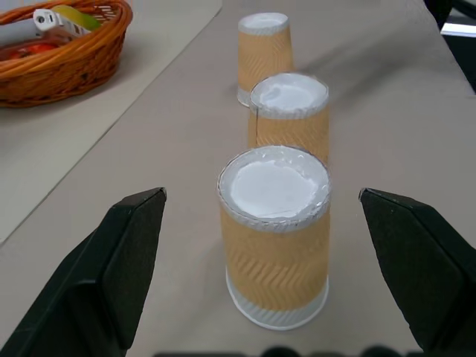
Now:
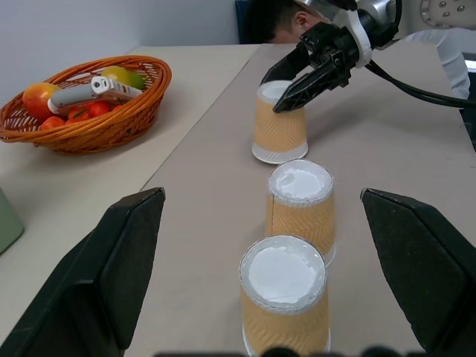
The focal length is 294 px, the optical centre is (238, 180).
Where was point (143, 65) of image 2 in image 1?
[99, 7]
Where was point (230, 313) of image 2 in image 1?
[209, 259]
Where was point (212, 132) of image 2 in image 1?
[182, 77]
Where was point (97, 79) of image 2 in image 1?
[41, 12]
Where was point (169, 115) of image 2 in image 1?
[133, 63]
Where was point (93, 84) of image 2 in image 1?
[36, 18]
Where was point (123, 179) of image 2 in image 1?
[80, 128]
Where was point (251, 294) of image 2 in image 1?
[234, 212]
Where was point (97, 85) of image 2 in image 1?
[41, 20]
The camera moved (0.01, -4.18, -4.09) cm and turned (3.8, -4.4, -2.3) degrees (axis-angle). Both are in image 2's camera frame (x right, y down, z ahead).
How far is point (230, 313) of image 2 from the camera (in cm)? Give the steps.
In image 1: (209, 259)
Lens distortion: small
Without the rotation = (209, 259) rotated by (-3.8, 4.4, 2.3) degrees = (228, 279)
Disparity in y = 279 - 313 = -34 px
Pixels from centre = 279 - 180 = 99 px
Depth = (focal length · move down - pixels from centre · move ahead) / disparity = (294 · (-4.18) - 99 · (-4.09)) / (-34) = (-1228.92 - (-404.91)) / (-34) = -824.01 / (-34) = 24.2 cm
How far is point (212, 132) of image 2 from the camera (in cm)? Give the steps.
In image 1: (182, 77)
Lens distortion: small
Without the rotation = (182, 77) rotated by (-3.8, 4.4, 2.3) degrees = (210, 98)
Disparity in y = 98 - 132 = -34 px
Pixels from centre = 98 - 180 = -82 px
Depth = (focal length · move down - pixels from centre · move ahead) / disparity = (294 · (-4.18) - (-82) · (-4.09)) / (-34) = (-1228.92 - 335.38) / (-34) = -1564.3 / (-34) = 46.0 cm
